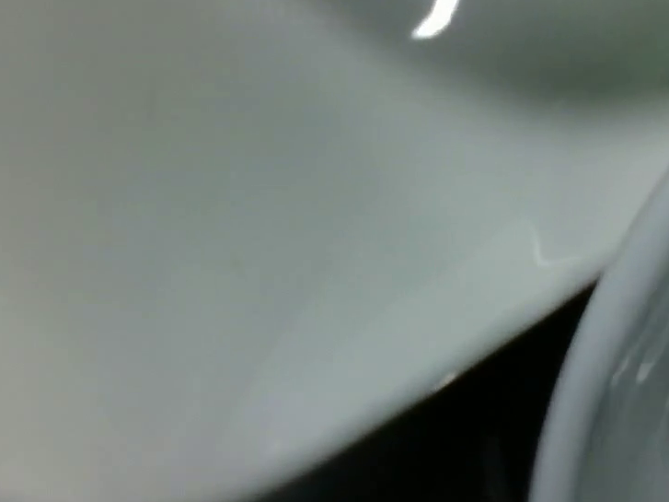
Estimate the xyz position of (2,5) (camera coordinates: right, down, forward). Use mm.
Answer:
(-40, -30, 103)

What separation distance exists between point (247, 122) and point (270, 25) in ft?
0.04

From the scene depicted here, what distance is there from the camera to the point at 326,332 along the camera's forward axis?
115 millimetres

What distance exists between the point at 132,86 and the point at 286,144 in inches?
0.81

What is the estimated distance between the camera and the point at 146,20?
105 millimetres

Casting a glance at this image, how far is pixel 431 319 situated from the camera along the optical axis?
11.5 centimetres

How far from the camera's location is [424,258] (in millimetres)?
115

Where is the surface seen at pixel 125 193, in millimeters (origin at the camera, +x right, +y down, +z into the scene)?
(-27, -7, 109)

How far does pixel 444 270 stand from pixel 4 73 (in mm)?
62

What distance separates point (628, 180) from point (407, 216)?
0.03m

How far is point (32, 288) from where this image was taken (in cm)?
11.0

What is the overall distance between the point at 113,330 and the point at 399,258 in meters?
0.04

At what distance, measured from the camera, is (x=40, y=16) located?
0.10 meters

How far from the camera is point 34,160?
10.7cm

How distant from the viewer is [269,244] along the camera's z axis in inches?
4.41

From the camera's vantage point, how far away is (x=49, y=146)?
10.7 centimetres

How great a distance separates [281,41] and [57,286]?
0.140 ft

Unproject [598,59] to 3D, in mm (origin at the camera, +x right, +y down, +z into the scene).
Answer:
(36, -26, 111)
